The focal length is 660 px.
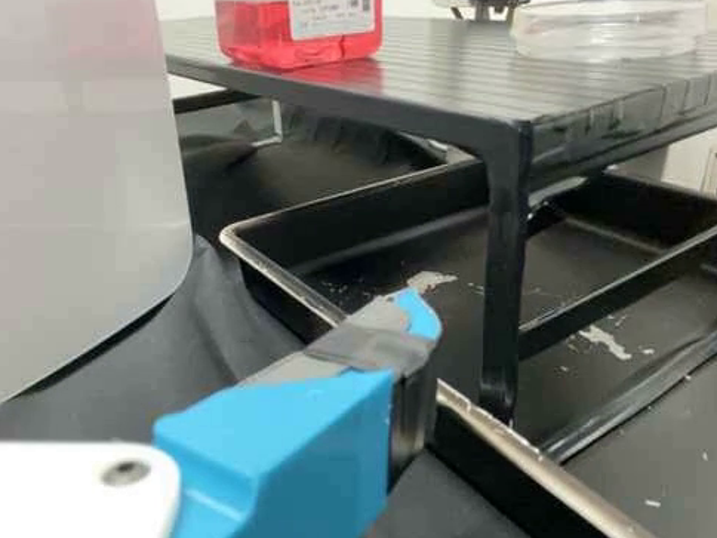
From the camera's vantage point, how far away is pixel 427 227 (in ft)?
1.773

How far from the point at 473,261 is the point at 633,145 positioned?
245 millimetres

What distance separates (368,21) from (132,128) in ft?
0.492

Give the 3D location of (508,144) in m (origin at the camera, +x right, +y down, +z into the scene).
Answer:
(0.049, -0.041, 0.217)

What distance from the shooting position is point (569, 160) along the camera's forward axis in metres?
0.228

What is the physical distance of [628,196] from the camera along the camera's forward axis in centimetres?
51.1

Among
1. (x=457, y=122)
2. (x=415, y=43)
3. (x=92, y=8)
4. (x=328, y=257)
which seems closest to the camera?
(x=457, y=122)

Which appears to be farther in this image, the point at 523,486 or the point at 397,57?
the point at 397,57

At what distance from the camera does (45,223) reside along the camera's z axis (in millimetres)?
347

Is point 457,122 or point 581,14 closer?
point 457,122

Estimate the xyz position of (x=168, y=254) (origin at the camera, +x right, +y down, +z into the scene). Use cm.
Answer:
(-12.5, -1.0, 42.8)

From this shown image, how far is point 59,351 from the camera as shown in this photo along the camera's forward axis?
0.370 metres

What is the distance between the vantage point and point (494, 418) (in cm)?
26.0

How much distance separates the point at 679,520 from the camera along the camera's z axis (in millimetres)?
278

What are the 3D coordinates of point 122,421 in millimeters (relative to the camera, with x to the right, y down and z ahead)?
(-120, 78, 338)

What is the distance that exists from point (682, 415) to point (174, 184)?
1.026 ft

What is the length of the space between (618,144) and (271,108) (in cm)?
68.2

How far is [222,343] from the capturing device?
0.348m

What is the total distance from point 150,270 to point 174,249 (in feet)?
0.075

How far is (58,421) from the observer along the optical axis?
0.338 metres

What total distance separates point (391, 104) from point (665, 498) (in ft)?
0.647

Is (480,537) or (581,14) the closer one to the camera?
(480,537)

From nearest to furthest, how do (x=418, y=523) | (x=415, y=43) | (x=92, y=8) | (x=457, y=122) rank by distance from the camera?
(x=457, y=122), (x=418, y=523), (x=92, y=8), (x=415, y=43)
